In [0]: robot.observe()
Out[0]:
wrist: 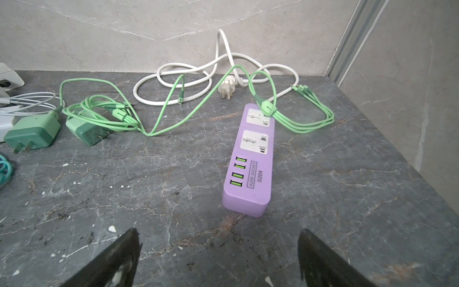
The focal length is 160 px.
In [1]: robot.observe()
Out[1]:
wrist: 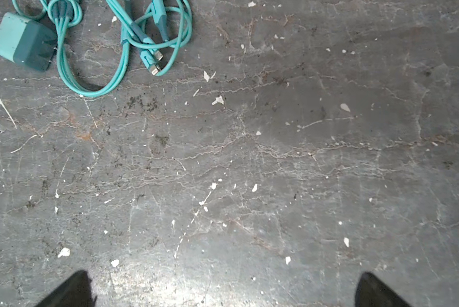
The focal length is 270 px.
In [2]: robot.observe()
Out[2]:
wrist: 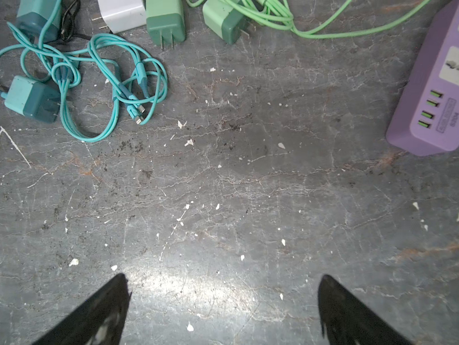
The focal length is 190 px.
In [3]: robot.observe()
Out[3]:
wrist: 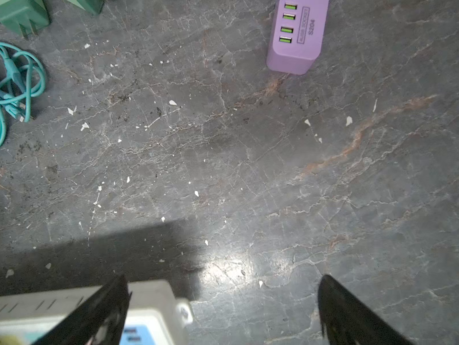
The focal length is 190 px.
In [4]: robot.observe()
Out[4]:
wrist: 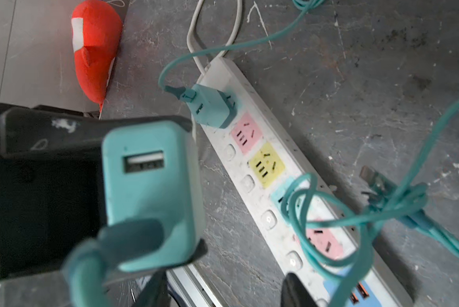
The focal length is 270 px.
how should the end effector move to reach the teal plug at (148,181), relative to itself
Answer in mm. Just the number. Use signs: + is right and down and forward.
[-22, -40, 3]
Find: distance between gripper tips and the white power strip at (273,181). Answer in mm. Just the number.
184
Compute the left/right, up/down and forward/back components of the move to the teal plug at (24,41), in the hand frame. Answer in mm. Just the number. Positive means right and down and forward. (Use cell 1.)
[-185, -44, 198]
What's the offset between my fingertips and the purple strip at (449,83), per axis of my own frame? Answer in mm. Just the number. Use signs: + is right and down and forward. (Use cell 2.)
[225, -75, 144]
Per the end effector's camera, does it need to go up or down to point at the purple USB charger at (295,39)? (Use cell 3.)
up
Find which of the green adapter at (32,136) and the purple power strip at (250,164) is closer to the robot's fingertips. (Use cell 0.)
purple power strip
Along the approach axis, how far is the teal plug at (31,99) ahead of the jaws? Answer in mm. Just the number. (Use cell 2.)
179
